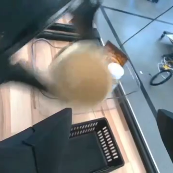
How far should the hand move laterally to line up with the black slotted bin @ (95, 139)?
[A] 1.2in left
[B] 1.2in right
[A] 1.2in left

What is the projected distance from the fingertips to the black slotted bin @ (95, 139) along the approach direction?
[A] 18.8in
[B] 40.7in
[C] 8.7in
[C] 8.7in

